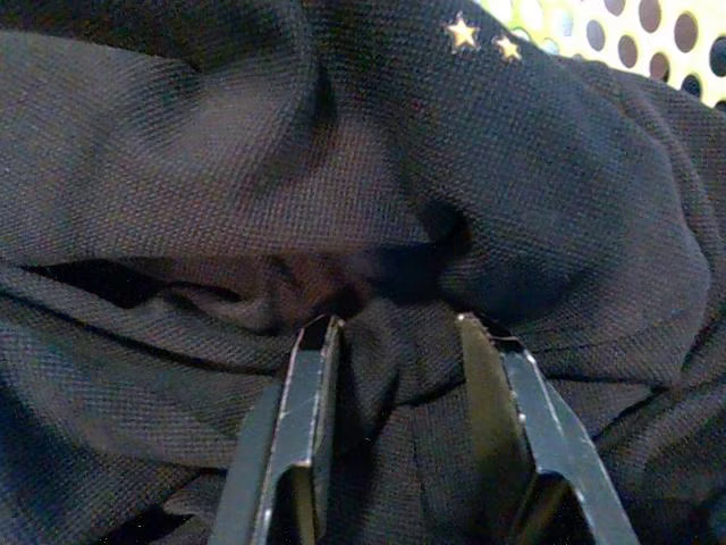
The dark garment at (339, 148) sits 74 mm from the camera.
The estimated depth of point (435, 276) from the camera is 96 mm.
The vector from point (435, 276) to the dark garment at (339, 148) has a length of 36 mm.
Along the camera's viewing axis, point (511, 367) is 74 mm out.
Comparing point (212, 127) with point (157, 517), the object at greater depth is point (157, 517).
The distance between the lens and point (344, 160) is 75 mm.
